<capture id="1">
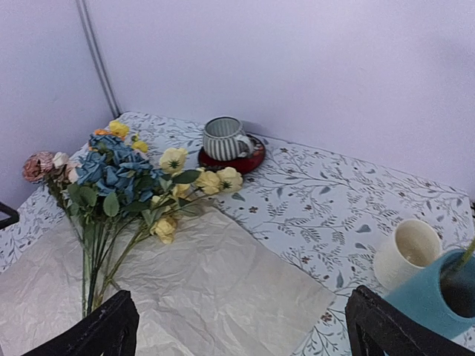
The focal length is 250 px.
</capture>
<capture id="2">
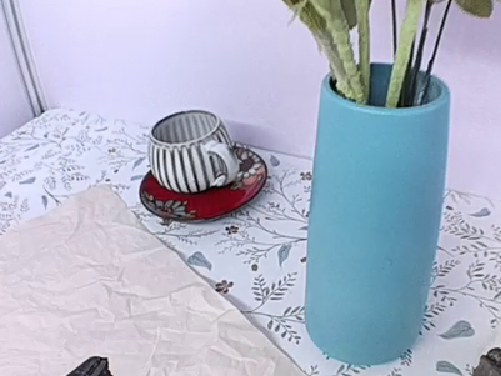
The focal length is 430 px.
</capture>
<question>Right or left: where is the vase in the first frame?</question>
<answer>Right</answer>
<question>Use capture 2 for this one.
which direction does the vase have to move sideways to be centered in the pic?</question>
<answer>Left</answer>
